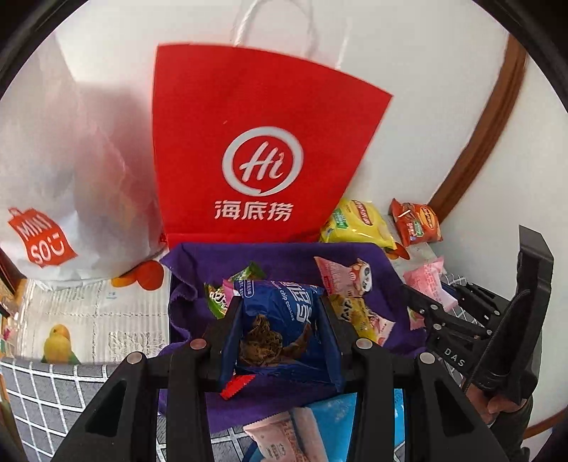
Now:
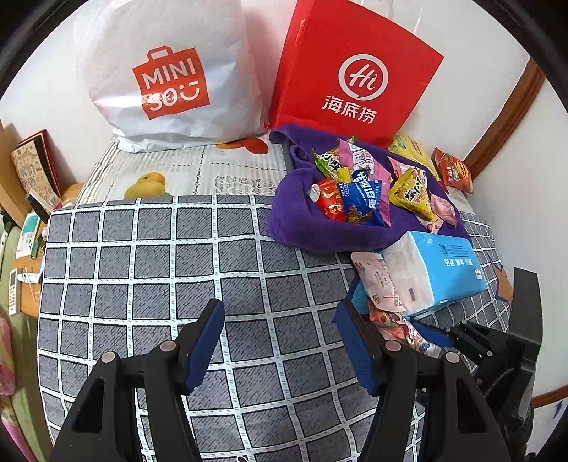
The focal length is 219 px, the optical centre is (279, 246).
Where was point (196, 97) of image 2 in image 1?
[63, 251]
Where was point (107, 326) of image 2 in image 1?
out of view
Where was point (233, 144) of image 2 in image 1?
[127, 278]
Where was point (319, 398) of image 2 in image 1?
out of view
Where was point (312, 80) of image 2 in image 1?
[189, 187]
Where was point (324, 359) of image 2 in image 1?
out of view
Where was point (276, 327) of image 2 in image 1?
out of view
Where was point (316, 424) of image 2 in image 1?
out of view
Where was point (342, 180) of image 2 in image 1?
hidden
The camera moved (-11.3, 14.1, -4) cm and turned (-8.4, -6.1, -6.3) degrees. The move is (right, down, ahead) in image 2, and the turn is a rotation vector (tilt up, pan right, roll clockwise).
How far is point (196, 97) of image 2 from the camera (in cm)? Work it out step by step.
In image 1: (63, 251)
Lens distortion: too large to triangulate
Estimated depth ≈ 21.0 cm
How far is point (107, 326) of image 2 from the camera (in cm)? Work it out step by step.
In image 1: out of view, so can't triangulate
Estimated depth ≈ 13.8 cm
